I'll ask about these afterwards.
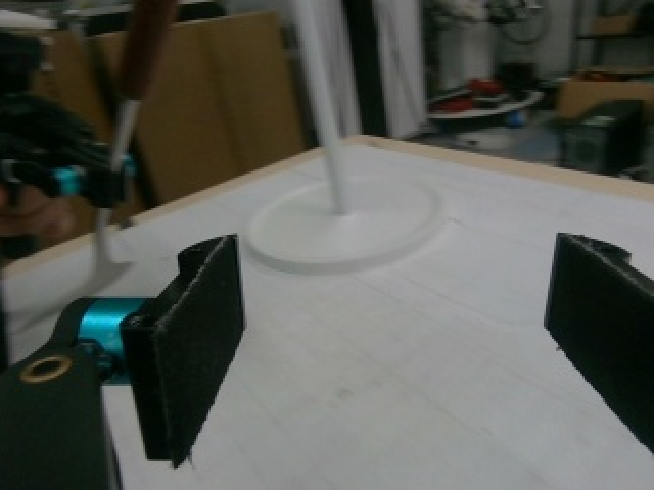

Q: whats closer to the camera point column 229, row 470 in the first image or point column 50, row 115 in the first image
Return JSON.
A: {"answer": "point column 229, row 470 in the first image"}
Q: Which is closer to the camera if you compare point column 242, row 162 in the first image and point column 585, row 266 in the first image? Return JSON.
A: {"answer": "point column 585, row 266 in the first image"}
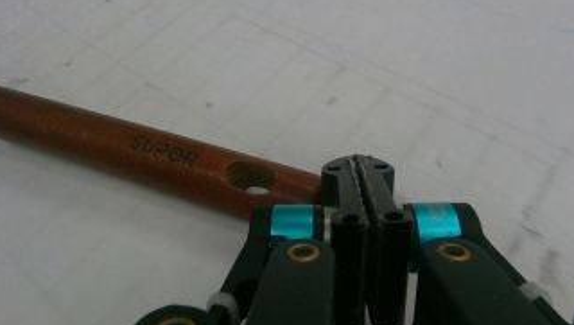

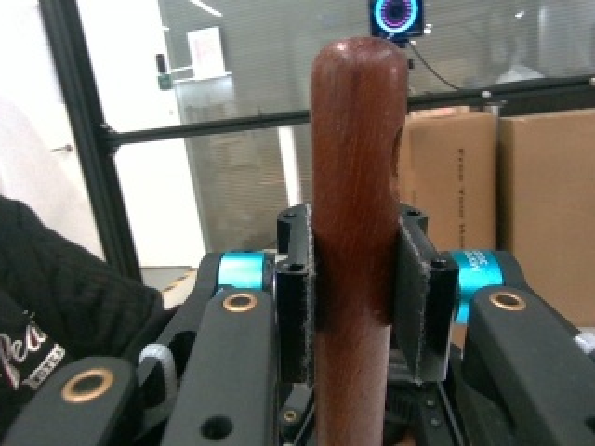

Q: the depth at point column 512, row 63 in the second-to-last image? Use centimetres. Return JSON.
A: {"answer_cm": 13.9}
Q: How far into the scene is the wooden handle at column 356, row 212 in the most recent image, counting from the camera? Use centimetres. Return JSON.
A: {"answer_cm": 8.8}
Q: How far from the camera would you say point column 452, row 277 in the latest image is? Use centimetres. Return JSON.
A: {"answer_cm": 7.9}
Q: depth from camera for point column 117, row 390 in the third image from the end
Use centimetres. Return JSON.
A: {"answer_cm": 30.6}
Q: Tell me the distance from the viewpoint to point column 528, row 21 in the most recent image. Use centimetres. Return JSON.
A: {"answer_cm": 230.2}
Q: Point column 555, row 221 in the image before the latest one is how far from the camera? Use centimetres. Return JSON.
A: {"answer_cm": 10.5}
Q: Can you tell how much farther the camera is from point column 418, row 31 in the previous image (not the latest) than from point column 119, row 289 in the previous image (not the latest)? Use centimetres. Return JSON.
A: {"answer_cm": 4.2}
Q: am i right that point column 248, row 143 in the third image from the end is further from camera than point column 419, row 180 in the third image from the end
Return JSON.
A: {"answer": true}
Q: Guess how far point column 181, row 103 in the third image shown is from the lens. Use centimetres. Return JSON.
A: {"answer_cm": 280.8}
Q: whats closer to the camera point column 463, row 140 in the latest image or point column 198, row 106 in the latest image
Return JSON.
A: {"answer": "point column 463, row 140 in the latest image"}
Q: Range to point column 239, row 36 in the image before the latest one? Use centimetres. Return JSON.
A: {"answer_cm": 16.4}
